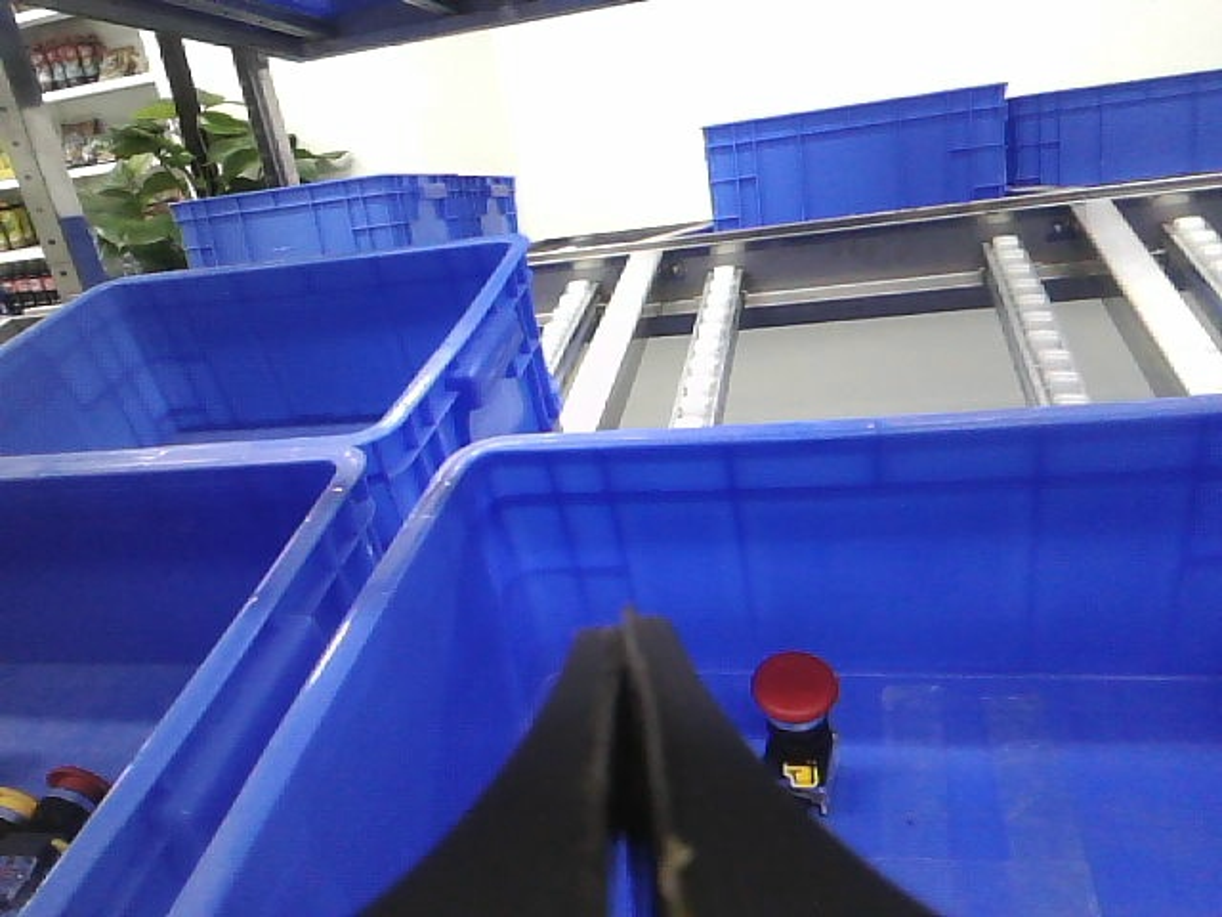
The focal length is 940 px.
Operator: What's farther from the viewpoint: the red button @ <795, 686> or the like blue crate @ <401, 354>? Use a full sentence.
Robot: Between the red button @ <795, 686> and the like blue crate @ <401, 354>, the one lying at greater depth is the like blue crate.
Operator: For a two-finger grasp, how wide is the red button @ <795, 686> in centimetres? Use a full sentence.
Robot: The physical width of the red button @ <795, 686> comes out to 3.7 centimeters.
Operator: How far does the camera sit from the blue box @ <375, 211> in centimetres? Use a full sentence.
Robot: The blue box @ <375, 211> lies at roughly 157.1 centimeters from the camera.
